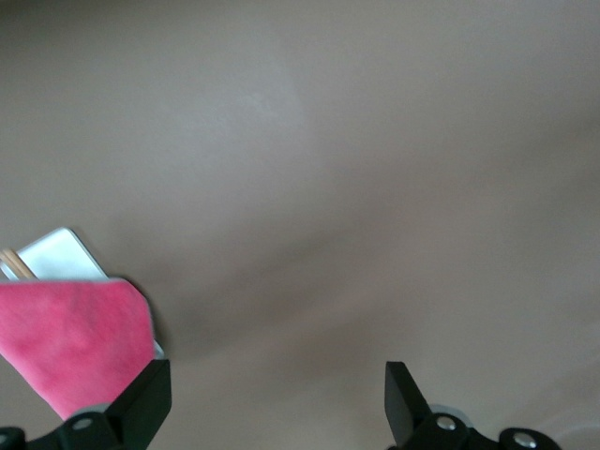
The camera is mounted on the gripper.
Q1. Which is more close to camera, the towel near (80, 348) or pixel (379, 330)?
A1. towel near (80, 348)

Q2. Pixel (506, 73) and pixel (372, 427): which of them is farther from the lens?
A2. pixel (372, 427)

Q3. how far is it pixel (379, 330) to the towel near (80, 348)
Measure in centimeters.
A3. 44.3

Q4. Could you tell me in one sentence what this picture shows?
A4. A bright cloth lies over a pale, flat-looking object at the left of a plain greyish-brown surface, with two black gripper fingers reaching in from the bottom edge.

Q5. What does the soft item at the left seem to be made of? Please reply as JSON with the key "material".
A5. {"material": "fabric"}

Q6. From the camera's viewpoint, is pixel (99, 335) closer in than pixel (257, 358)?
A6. yes

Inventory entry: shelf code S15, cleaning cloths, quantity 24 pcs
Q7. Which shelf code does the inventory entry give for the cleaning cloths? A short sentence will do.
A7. The shelf code is S15.

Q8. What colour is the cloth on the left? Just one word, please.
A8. Pink

